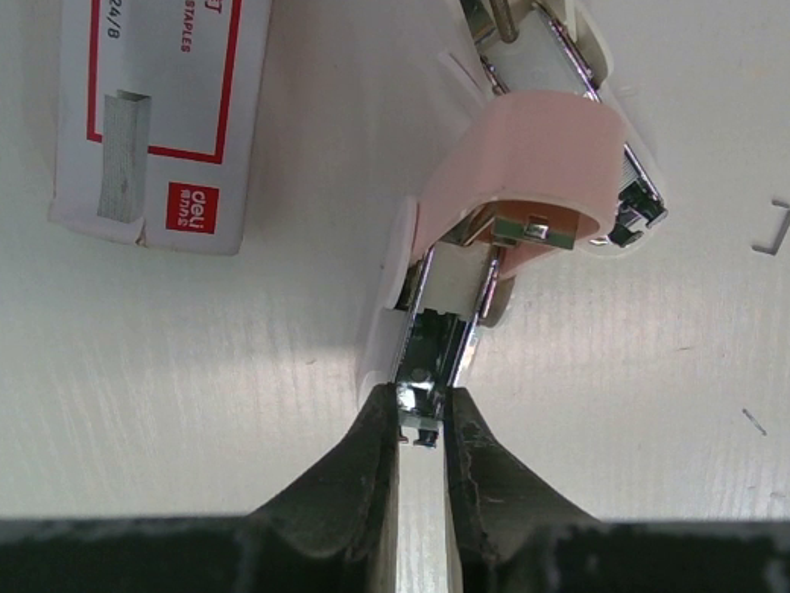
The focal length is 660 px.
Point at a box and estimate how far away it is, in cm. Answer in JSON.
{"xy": [164, 17], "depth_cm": 12.2}
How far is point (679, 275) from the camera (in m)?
0.17
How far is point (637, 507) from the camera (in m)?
0.20
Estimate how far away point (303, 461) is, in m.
0.18
